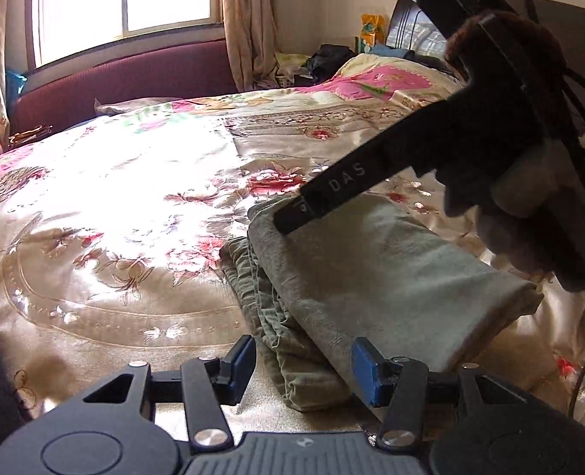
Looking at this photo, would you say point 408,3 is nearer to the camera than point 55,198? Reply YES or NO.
NO.
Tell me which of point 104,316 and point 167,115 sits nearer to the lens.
Point 104,316.
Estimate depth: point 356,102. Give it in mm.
906 millimetres.
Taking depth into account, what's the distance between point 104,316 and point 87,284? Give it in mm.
53 millimetres.
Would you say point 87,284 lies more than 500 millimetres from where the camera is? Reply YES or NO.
NO.
